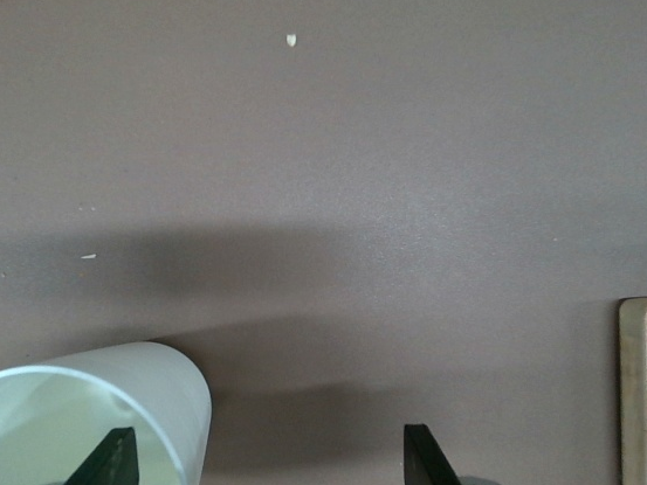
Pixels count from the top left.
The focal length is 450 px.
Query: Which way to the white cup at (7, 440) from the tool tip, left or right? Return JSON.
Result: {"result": "left"}
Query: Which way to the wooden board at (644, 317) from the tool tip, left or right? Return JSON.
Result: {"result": "right"}
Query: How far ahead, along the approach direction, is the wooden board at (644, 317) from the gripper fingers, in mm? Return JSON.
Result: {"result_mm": 20}
